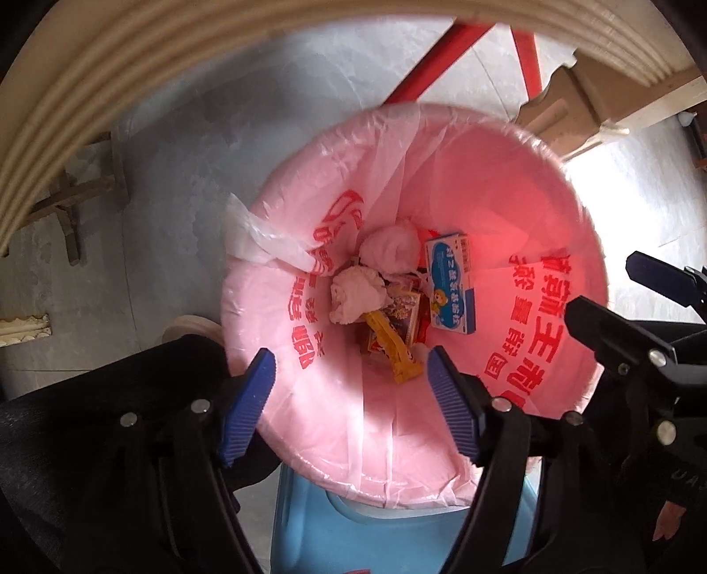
range to point (x=505, y=152): 14 cm
depth of the bin liner at (x=354, y=424): 19 cm
point (x=282, y=336) distance from lens: 17 cm
point (x=463, y=475) observed depth: 15 cm
depth of point (x=406, y=488): 14 cm
point (x=145, y=271) depth from viewpoint: 39 cm
point (x=171, y=317) depth: 40 cm
